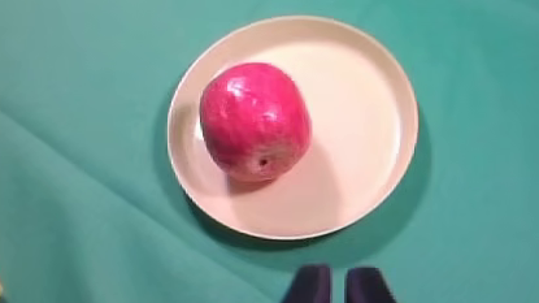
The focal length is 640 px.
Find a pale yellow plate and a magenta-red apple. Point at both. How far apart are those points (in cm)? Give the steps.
Pale yellow plate: pixel (357, 94), depth: about 49.6 cm
Magenta-red apple: pixel (253, 111), depth: about 40.7 cm
Gap in the image plane: about 7.2 cm
Depth gap = 49.6 - 40.7 = 8.9 cm
Distance = sqrt(gap in the image plane^2 + depth gap^2) = sqrt(7.2^2 + 8.9^2) = 11.4 cm
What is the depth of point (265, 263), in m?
0.442
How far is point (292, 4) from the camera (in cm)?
54.1
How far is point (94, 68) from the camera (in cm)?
51.9
